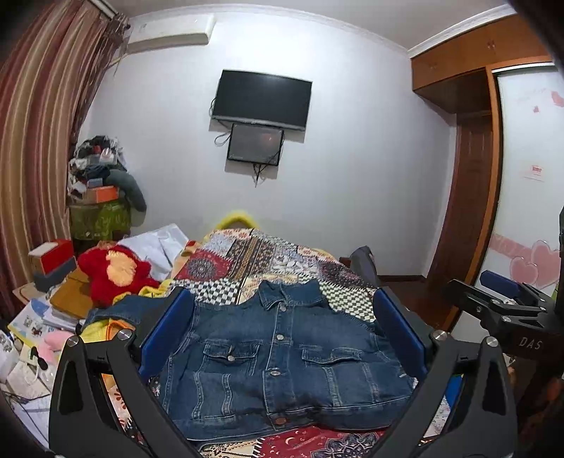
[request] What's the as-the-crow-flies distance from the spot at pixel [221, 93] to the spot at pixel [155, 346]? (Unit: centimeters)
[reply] It comes to 179.4 cm.
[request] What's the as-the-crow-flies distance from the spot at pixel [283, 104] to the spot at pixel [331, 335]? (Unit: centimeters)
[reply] It comes to 159.2 cm.
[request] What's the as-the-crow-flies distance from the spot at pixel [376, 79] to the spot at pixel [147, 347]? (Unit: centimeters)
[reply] It comes to 226.7 cm.
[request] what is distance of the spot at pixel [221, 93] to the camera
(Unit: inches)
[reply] It's about 55.9 in away.
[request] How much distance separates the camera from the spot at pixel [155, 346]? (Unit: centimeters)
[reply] It's about 6.7 cm away.
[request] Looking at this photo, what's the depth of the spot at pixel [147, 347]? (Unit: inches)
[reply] Looks like 2.4 in.
